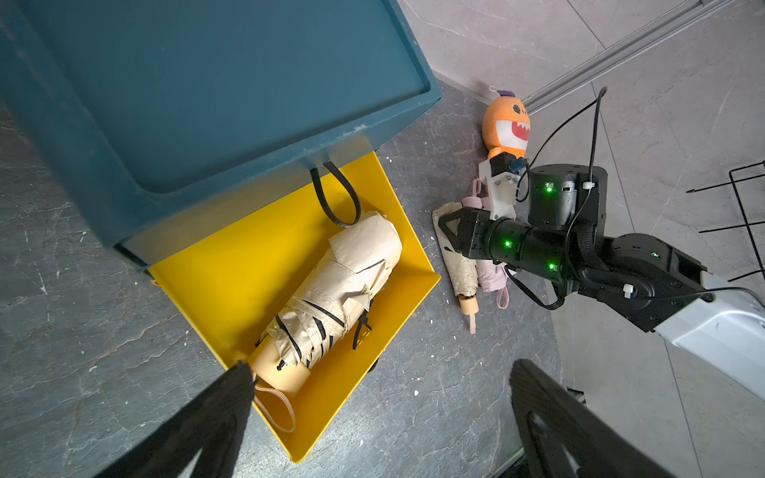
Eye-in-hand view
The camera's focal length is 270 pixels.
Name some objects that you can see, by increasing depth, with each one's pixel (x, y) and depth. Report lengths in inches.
- blue cabinet with yellow drawer: [167, 124]; 3.5 in
- beige folded umbrella: [359, 259]; 9.3 in

